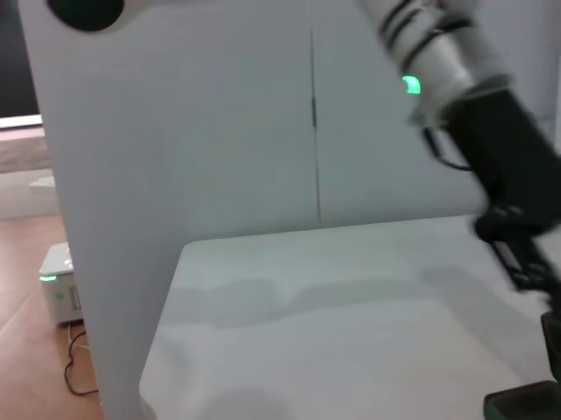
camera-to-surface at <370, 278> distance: 63.2 cm.
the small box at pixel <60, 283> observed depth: 172.3 cm.
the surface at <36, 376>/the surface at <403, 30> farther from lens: The surface at <36, 376>.
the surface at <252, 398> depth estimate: 42.8 cm.
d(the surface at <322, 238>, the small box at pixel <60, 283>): 124.9 cm.
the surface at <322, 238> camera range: 76.7 cm.
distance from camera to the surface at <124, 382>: 84.5 cm.
